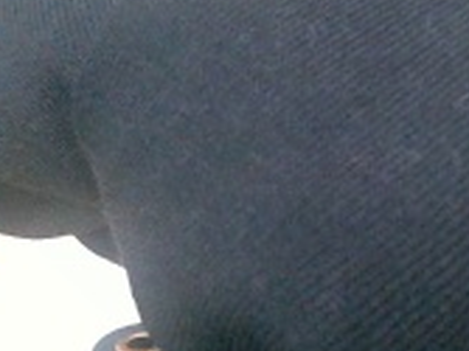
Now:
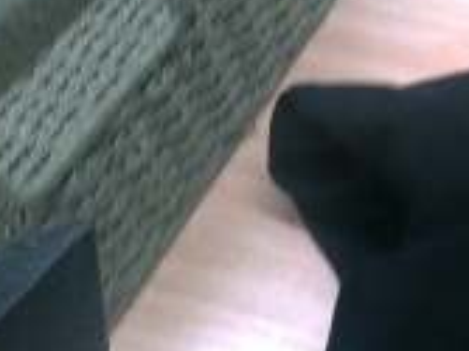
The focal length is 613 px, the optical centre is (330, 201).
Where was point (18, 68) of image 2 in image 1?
out of view
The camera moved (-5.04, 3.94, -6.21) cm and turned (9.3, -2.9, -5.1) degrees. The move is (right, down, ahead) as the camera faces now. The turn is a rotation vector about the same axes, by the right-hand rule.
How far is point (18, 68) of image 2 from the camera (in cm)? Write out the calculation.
In image 1: out of view, so can't triangulate
Depth by eye ≈ 15.0 cm
